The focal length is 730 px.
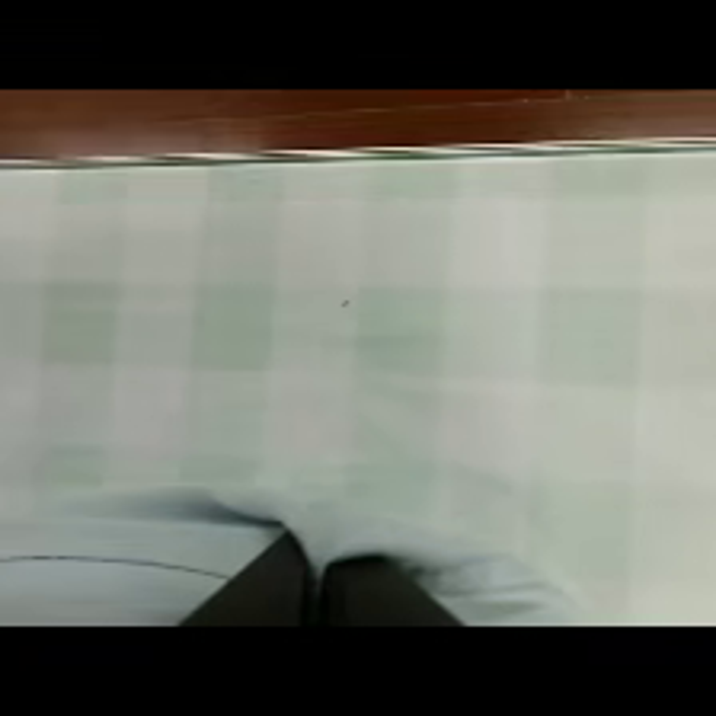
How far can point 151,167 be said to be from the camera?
0.357 m

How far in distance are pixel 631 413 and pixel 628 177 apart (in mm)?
99

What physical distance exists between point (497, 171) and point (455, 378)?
0.304ft

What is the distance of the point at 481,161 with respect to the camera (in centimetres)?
32.0

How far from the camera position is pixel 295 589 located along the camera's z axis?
0.500 ft

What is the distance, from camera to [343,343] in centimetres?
32.6

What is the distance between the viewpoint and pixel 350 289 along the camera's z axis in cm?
32.7

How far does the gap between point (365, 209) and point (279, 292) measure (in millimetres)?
54

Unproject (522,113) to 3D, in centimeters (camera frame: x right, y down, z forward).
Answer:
(9.2, -12.4, 31.8)

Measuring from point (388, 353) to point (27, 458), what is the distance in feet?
0.599

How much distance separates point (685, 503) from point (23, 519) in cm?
29.5

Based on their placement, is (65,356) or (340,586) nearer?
(340,586)

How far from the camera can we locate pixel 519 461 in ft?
1.005

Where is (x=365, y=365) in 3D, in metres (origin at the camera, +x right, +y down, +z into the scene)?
(0.024, -0.014, 0.323)

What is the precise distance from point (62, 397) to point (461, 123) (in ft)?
0.739

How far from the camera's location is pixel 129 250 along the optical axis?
0.354 metres

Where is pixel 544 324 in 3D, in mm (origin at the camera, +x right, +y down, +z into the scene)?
(98, -31, 305)

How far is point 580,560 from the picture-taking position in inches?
11.73

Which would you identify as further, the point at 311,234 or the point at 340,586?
the point at 311,234

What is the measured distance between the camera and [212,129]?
1.154 ft
